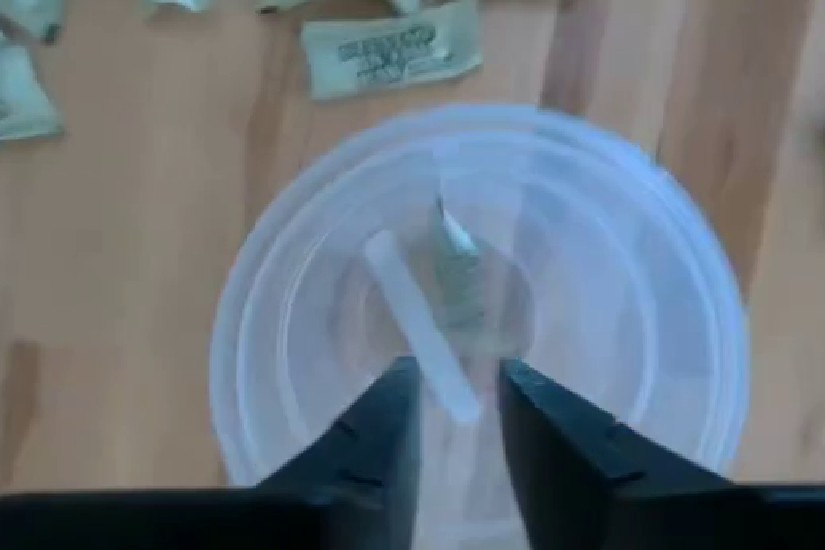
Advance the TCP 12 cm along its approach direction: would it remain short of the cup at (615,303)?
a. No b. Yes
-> a. No
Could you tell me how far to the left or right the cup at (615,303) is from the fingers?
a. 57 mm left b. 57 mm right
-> b. 57 mm right
